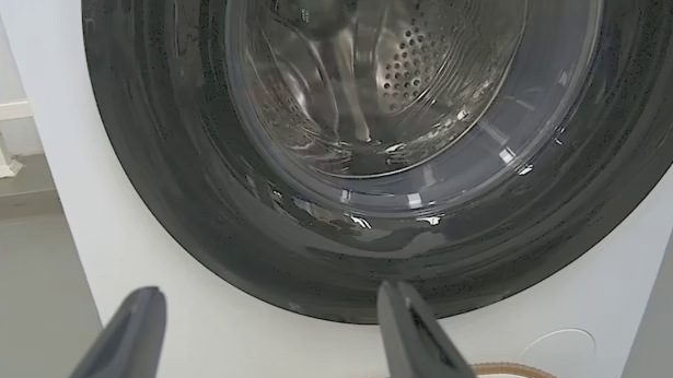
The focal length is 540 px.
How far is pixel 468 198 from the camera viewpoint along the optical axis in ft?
1.64

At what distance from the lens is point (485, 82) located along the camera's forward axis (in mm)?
496

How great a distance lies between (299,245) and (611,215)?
0.878 ft

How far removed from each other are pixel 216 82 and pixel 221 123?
0.03 m

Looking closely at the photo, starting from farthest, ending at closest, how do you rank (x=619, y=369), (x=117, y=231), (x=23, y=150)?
(x=23, y=150)
(x=619, y=369)
(x=117, y=231)

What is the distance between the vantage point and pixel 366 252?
0.47 meters

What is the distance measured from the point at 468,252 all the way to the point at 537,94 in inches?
5.89

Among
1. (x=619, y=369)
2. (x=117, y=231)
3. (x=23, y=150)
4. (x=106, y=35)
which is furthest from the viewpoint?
(x=23, y=150)

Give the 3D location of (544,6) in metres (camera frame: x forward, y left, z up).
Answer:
(0.456, -0.166, 0.146)

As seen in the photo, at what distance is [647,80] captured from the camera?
1.457 feet

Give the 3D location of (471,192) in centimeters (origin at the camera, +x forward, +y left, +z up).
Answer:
(50.4, -12.0, -0.5)

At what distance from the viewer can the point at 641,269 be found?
1.945ft

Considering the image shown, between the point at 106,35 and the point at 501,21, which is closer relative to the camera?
the point at 106,35

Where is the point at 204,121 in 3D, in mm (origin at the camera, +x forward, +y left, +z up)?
(406, 100, 50)

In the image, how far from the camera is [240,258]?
17.40 inches

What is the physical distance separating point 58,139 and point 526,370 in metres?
0.48

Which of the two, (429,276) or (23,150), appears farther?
(23,150)

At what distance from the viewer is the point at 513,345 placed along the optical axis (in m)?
0.60

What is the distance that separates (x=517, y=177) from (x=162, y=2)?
32.4 centimetres

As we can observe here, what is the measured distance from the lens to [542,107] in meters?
0.49

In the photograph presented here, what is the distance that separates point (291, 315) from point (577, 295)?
305 mm

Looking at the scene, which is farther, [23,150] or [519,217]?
[23,150]

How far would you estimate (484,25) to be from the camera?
0.47 meters
